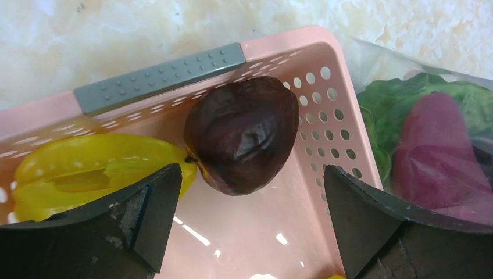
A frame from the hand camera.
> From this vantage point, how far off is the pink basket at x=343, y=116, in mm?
170 mm
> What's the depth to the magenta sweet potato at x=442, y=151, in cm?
15 cm
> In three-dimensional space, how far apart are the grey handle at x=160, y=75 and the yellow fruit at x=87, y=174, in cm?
7 cm
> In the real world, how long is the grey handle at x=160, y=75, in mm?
78 mm
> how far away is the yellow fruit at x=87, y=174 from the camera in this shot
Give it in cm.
13 cm
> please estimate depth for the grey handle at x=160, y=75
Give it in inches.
5 in
